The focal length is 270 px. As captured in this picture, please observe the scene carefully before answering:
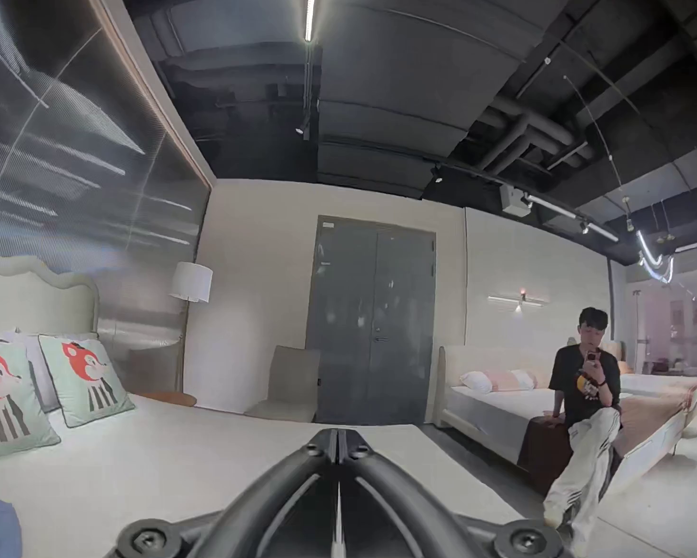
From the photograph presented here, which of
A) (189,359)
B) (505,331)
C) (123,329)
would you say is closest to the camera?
(123,329)

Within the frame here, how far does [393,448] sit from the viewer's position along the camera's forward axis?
0.949 metres

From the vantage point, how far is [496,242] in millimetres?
3334

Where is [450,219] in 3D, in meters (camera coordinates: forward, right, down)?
(3.325, 1.314, -0.794)

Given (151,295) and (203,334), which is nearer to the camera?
(151,295)

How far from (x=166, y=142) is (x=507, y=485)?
3.780m

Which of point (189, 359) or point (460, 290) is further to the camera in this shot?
point (460, 290)

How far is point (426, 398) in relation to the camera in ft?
9.280

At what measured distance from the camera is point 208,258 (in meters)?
2.833

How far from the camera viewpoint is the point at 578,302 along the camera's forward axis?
3380 mm

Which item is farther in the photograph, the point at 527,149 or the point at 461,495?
the point at 527,149

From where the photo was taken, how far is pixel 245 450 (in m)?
0.794

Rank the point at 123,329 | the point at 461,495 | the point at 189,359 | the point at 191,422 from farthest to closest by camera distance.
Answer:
the point at 189,359 → the point at 123,329 → the point at 191,422 → the point at 461,495

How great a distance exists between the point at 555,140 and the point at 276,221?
3.781 meters

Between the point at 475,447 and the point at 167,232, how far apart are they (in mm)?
3497

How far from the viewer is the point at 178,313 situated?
8.031 ft

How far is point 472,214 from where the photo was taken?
3.370 metres

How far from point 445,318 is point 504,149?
2.395 meters

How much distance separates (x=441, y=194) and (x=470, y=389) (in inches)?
96.32

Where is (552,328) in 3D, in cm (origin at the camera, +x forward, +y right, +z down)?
(320.1, 299.1, 62.0)

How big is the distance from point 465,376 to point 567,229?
10.491 ft

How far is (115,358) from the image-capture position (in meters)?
1.417

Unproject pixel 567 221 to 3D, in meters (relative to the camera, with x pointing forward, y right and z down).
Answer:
(3.298, 3.391, -1.018)
